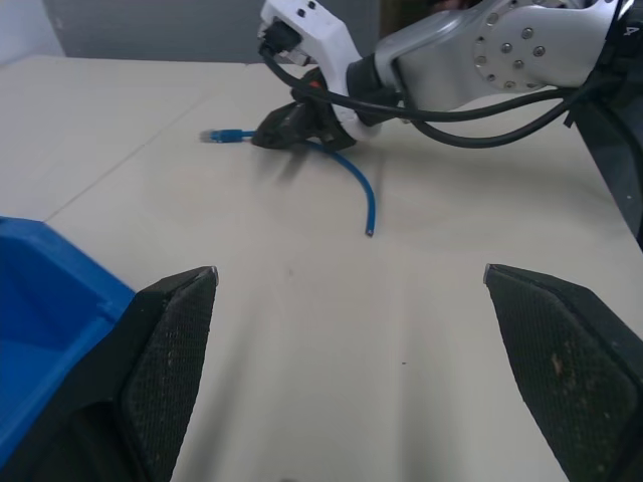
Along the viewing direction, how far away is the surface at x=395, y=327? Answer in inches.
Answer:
8.2 inches
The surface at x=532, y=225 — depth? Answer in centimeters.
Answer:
26.6 centimeters
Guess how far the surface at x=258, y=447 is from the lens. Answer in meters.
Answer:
0.163 meters
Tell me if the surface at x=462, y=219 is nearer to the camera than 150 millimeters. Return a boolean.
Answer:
false
